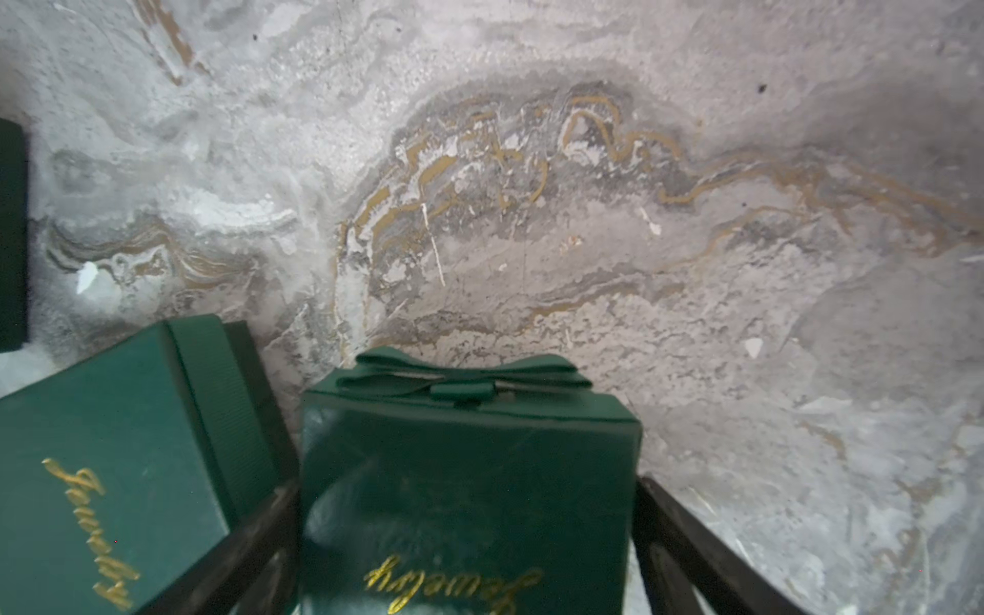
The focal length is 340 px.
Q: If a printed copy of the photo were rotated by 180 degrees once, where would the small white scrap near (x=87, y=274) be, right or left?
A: right
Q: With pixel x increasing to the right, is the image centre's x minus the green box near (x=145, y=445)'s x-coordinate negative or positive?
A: positive
